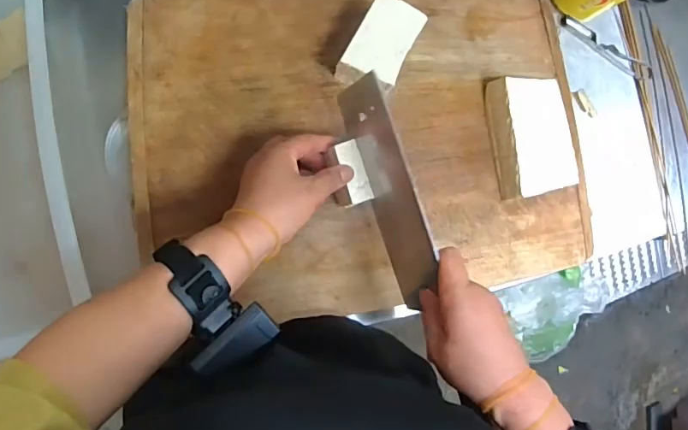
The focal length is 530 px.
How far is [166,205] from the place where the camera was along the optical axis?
1.526ft

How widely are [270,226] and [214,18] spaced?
0.783 feet

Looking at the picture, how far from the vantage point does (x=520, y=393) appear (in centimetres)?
34.4

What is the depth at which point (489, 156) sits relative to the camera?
1.766 feet

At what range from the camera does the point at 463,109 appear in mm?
531

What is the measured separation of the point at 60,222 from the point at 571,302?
0.999 m

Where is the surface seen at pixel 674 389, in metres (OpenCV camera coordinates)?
(1.237, 0.700, 1.625)

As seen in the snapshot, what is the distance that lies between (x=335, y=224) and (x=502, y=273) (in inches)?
7.37

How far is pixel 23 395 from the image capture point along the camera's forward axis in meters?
0.234

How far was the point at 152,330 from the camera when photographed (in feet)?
1.031

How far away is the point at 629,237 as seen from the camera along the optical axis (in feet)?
5.312

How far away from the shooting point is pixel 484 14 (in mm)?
555

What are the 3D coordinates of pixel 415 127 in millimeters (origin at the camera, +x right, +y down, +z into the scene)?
(72, -88, 519)

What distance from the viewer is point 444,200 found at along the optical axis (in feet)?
1.730

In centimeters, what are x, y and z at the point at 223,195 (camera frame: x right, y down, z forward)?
(-11.3, -1.8, 48.3)

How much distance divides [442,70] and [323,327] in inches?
11.41
